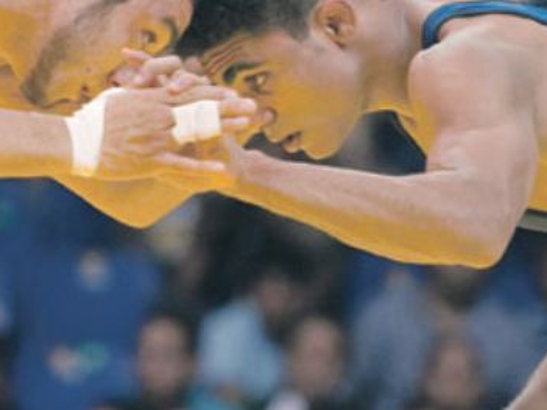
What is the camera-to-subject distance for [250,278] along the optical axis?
15.3 meters

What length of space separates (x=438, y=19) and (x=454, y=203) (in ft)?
2.88

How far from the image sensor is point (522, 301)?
51.1 ft

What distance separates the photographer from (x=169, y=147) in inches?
297

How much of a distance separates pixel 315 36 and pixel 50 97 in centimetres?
55

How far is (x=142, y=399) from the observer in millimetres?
14042

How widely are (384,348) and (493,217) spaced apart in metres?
7.62

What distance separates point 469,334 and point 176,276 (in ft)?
3.58

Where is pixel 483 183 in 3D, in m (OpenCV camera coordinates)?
(0.36, -0.04, 7.41)

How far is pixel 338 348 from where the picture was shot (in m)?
14.7

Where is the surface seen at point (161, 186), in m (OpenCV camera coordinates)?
(-0.22, -0.04, 8.48)

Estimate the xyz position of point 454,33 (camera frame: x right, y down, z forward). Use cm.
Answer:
(33, -31, 803)

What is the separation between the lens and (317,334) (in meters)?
14.7

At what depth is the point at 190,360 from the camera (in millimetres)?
14272

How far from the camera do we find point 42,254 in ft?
50.4

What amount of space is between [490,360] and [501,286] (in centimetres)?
50

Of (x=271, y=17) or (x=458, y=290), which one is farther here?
(x=458, y=290)

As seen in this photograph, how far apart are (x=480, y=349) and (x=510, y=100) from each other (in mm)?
7561

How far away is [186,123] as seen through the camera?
754 cm

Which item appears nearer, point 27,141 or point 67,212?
point 27,141
